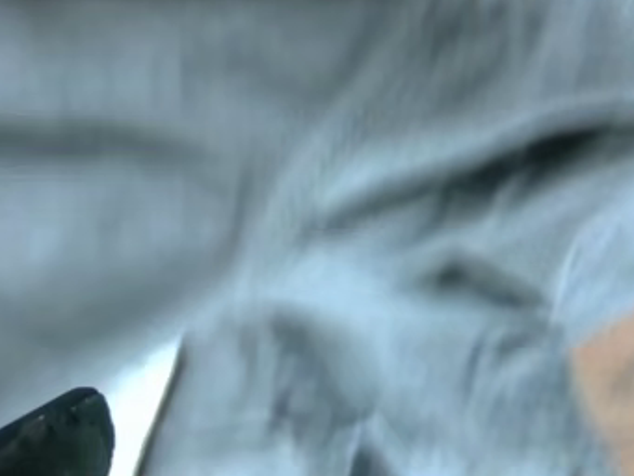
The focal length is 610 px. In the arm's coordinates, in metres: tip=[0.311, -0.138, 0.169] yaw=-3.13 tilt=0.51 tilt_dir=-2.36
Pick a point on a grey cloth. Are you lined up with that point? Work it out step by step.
Grey cloth: at (339, 123)
Where the gripper would land: (231, 241)
Offset right in the picture ≈ 0.048 m
Offset up in the picture ≈ 0.051 m
Picture right, in the arm's axes = (cos(yaw), sin(yaw)) = (cos(-3.13), sin(-3.13)) = (-1.000, -0.012)
Picture up, in the arm's axes = (-sin(yaw), cos(yaw)) = (0.012, -1.000)
Move = offset right × picture right + offset up × picture up = 0.048 × (-1.000, -0.012) + 0.051 × (0.012, -1.000) = (-0.047, -0.052) m
New position = tip + move = (0.311, -0.138) + (-0.047, -0.052) = (0.264, -0.190) m
Distance to move = √((-0.047)² + (-0.052)²) = 0.070 m
Lined up (within 0.02 m)? 0.070 ≥ 0.02, so no
